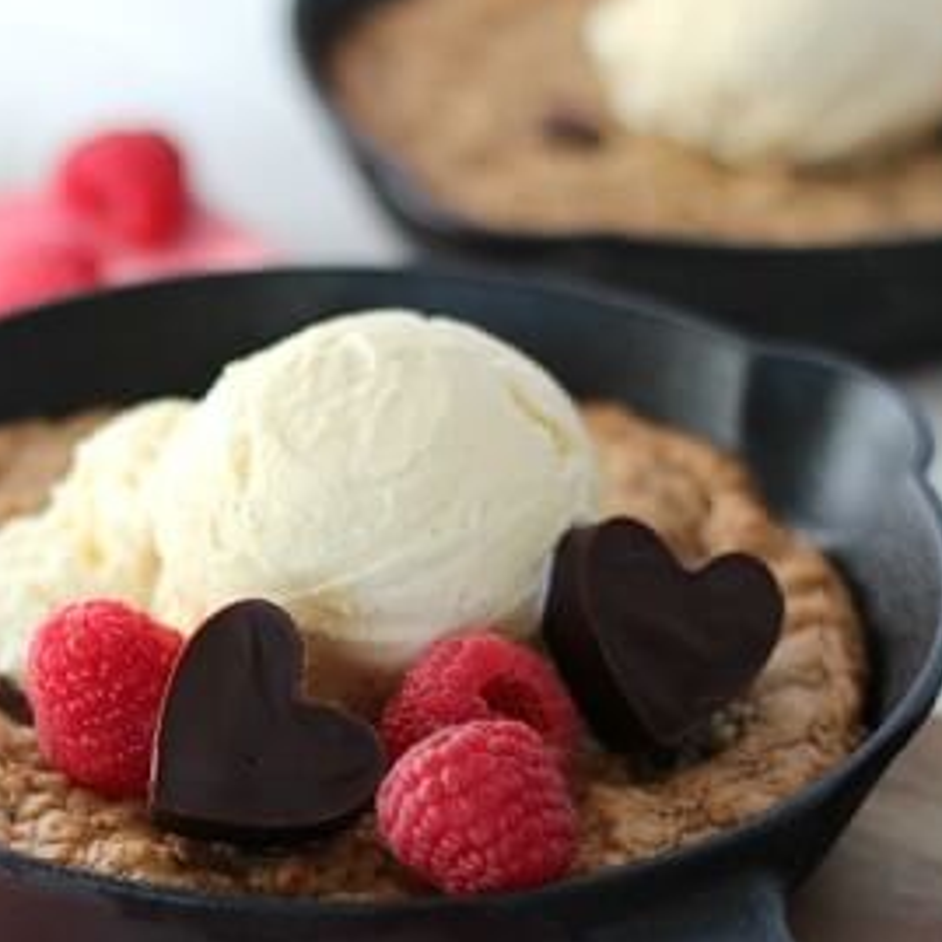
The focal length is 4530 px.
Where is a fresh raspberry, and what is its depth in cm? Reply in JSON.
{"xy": [481, 810], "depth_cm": 50.7}
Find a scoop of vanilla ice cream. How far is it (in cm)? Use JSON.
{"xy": [372, 485], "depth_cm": 55.3}
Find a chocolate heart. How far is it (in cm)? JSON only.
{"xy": [257, 737], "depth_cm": 52.4}
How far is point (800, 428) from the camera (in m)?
0.607
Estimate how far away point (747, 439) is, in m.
0.613
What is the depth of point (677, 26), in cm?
73.4
